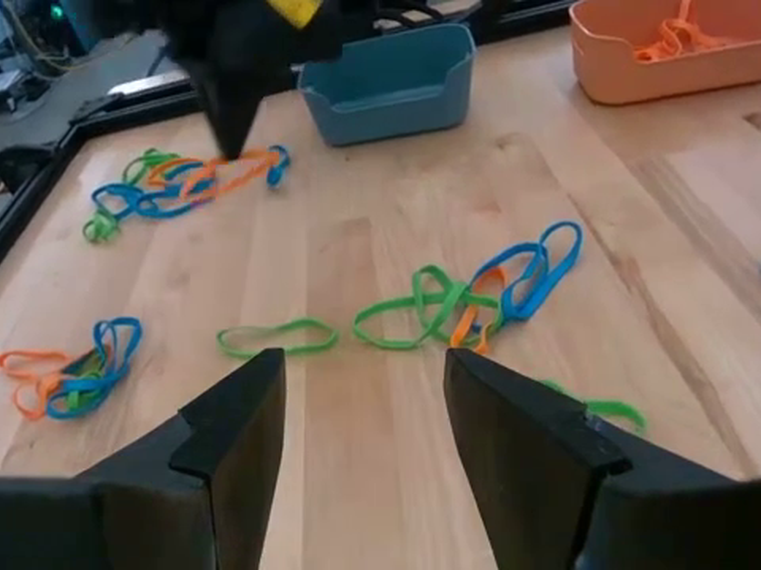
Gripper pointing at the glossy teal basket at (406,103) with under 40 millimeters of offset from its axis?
No
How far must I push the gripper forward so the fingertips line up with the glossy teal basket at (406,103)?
Around 372 millimeters forward.
